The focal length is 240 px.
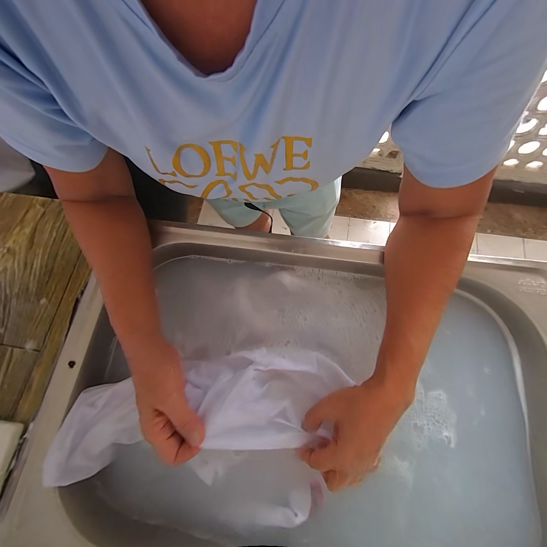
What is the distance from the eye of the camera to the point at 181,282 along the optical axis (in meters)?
0.363

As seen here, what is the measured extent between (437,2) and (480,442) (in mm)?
401

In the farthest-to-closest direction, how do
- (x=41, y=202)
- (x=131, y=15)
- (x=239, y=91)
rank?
(x=41, y=202) → (x=239, y=91) → (x=131, y=15)

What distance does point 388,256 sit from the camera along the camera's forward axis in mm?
290

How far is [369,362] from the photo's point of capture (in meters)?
0.317

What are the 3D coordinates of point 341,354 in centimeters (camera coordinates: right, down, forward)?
(9.2, 11.0, 32.2)

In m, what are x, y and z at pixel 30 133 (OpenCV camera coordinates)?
(-0.197, -0.114, 0.193)

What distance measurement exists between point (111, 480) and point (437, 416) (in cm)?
41.3

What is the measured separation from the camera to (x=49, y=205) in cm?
37.2

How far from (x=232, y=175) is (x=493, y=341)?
0.383 meters

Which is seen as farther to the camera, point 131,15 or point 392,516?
point 392,516

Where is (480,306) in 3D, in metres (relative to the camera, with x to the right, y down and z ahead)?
(0.279, 0.044, 0.321)

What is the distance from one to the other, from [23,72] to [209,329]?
11.45 inches

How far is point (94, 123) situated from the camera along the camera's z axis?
0.609 feet

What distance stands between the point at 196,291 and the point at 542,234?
5.037 ft

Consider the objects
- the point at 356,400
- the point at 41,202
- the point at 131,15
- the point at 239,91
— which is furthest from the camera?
the point at 41,202

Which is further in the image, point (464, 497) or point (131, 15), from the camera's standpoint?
point (464, 497)

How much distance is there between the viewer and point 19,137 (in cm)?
20.1

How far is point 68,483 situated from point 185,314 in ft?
0.710

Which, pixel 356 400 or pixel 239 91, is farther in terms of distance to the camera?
pixel 356 400

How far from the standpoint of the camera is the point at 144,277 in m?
0.298

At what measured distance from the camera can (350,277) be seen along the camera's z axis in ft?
1.133

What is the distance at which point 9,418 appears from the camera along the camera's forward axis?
0.284 meters
